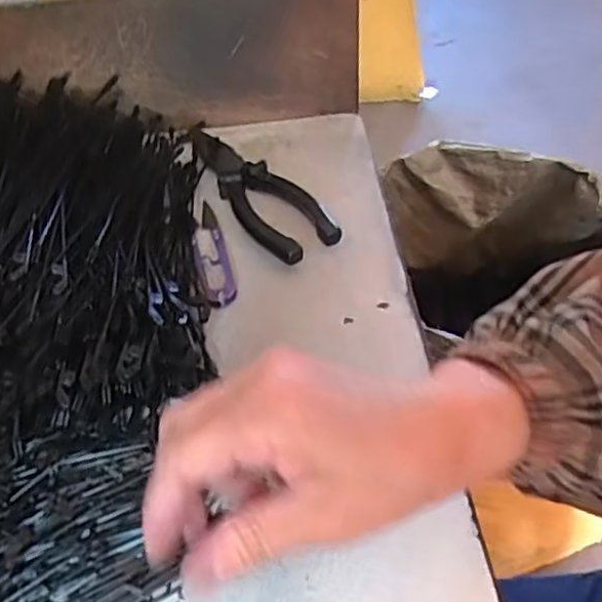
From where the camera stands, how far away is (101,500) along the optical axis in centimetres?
32.5

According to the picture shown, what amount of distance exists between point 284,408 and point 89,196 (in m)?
0.247

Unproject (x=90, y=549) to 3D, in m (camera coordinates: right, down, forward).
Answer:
(-0.095, 0.112, 0.310)

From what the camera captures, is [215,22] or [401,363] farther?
[215,22]

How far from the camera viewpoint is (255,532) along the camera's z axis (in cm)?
25.7

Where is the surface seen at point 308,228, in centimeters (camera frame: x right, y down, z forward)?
(0.5, -4.9, 44.9)

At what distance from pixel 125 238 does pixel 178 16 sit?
7.63 inches

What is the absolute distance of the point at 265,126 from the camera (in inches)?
21.19

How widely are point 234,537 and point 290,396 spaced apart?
61mm

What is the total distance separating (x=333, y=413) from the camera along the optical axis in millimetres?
244

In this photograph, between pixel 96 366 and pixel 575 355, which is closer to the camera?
pixel 575 355

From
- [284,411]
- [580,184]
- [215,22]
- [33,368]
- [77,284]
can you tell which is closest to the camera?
[284,411]

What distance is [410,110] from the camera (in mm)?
2161

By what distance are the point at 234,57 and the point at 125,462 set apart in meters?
0.326

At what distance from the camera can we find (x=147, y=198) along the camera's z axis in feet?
1.516

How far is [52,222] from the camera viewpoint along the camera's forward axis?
40.2 centimetres

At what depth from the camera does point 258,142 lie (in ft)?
1.722

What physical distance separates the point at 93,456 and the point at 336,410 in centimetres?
15.4

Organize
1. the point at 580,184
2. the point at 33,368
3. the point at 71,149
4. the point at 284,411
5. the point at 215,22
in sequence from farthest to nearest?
1. the point at 580,184
2. the point at 215,22
3. the point at 71,149
4. the point at 33,368
5. the point at 284,411

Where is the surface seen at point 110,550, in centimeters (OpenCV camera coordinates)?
(-8.7, 11.3, 31.0)

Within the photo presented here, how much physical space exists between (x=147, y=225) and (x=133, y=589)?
224 mm

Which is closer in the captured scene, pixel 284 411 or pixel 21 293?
pixel 284 411

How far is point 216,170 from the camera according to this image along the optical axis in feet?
1.622
